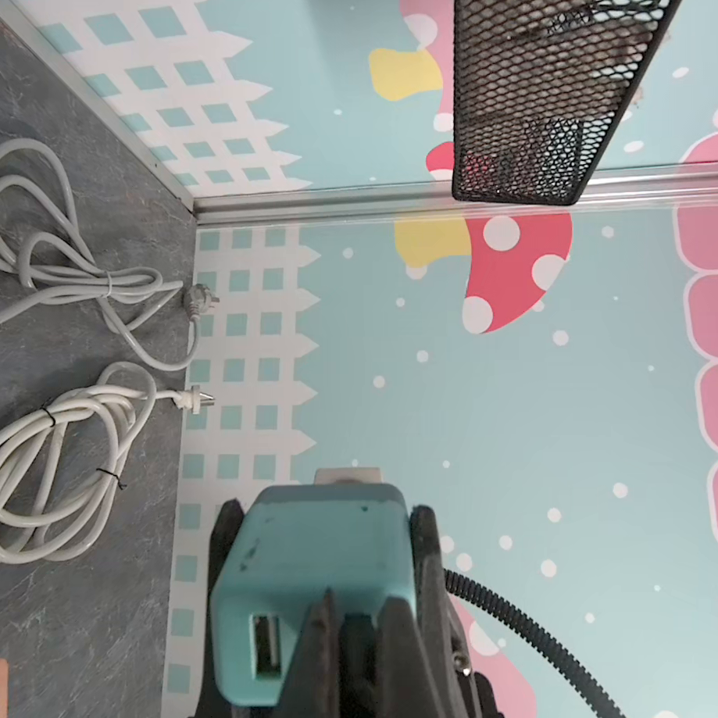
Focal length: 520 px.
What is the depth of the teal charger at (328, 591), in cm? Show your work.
True size ≈ 4.1 cm
Edges: (210, 600), (413, 586)
Apparent size = √((413 - 210)² + (600 - 586)²) = 203 px
Depth = focal length × true size / apparent size = 520 × 4.1 / 203 = 10.5 cm
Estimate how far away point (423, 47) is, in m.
0.479
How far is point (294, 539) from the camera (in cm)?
11.7
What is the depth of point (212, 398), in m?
0.653
